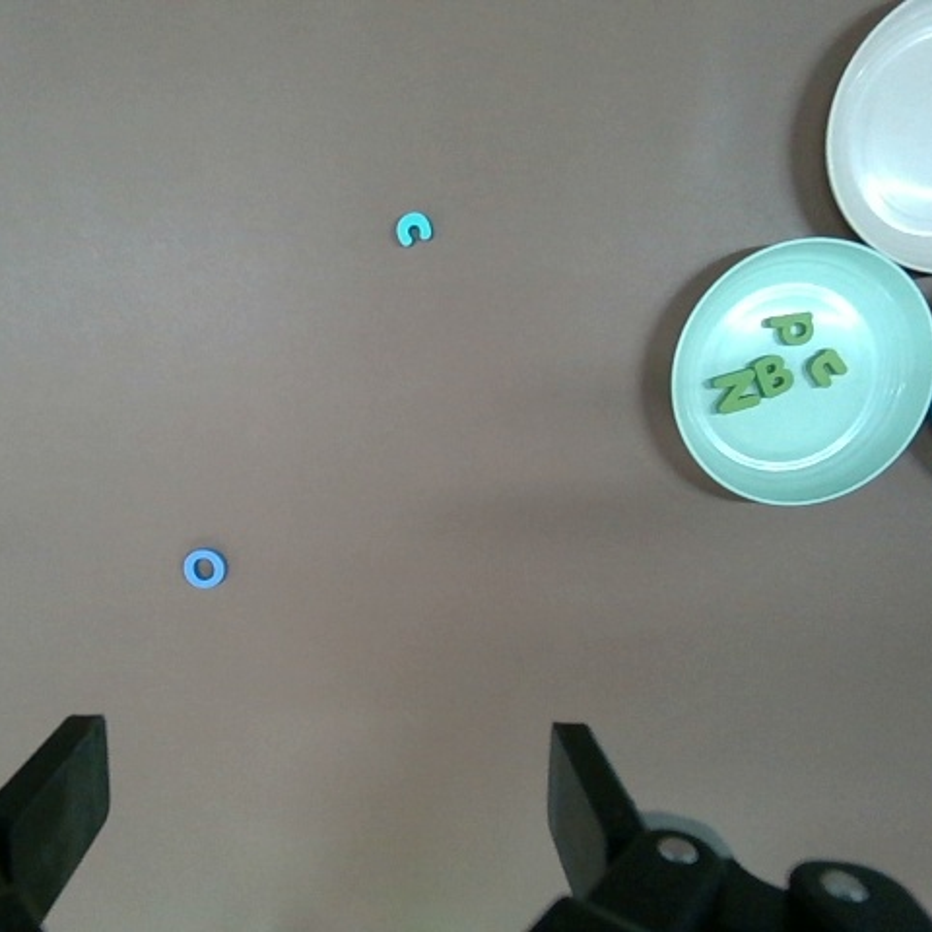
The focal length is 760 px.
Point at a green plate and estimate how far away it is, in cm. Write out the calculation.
Location: (804, 360)
Edges: (804, 239), (804, 503)
Apparent size = 503 - 239 = 264 px
True size ≈ 19.7 cm
Distance = focal length · true size / apparent size = 760 · 19.7 / 264 = 56.7 cm
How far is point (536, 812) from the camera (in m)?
0.65
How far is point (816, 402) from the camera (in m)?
0.58
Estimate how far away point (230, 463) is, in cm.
59.4
